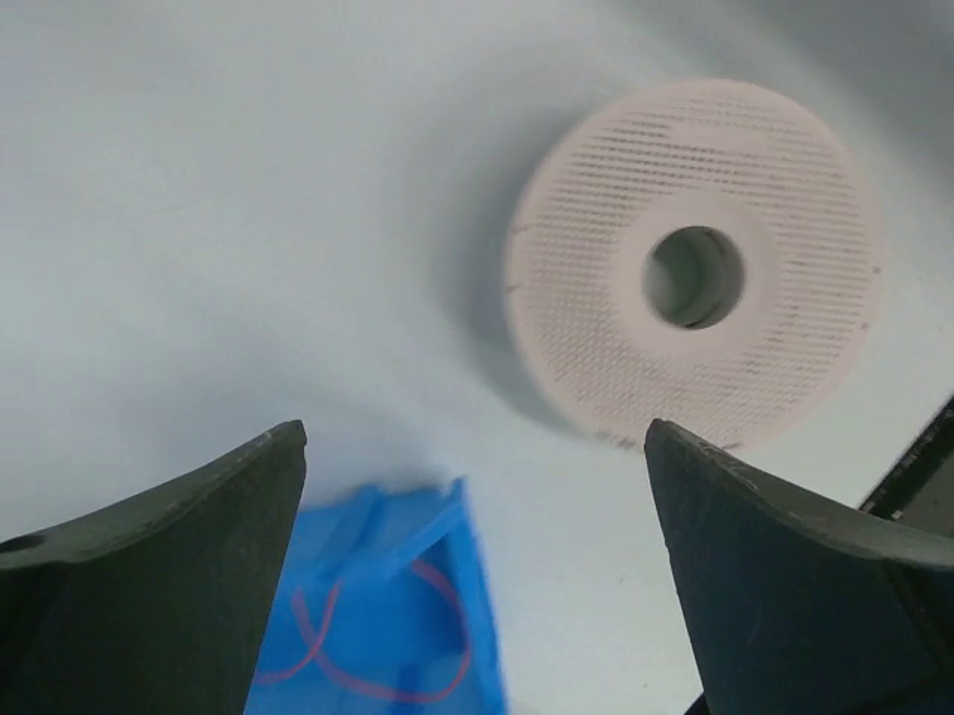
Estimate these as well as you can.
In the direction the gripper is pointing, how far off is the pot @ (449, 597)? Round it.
I don't see the pot anywhere in the frame.
